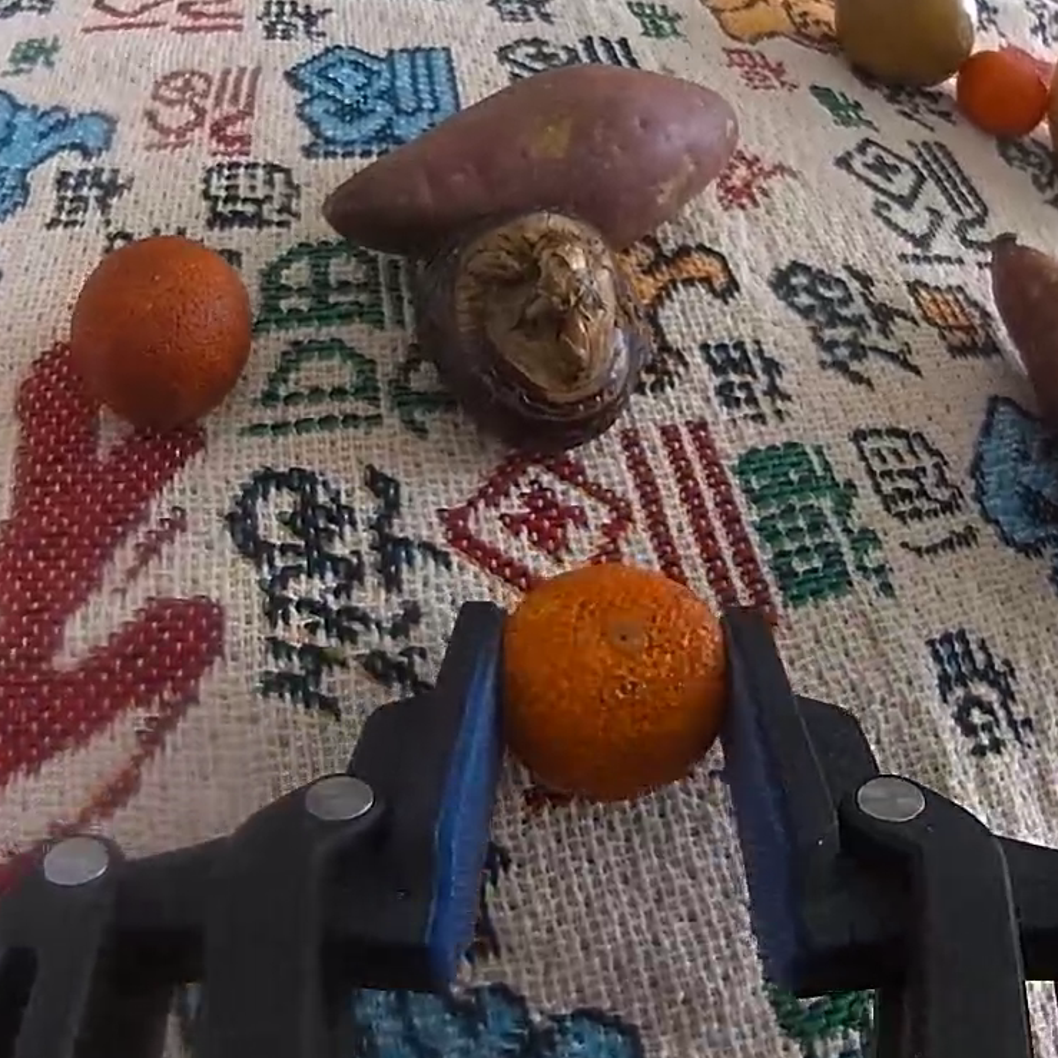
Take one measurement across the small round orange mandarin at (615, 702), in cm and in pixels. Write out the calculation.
Real size: about 3.2 cm
Edge pixels: (615, 561), (615, 801)
Apparent size = 801 - 561 = 240 px
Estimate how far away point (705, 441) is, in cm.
16.4
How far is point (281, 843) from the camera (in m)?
0.07
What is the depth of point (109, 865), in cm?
6.3
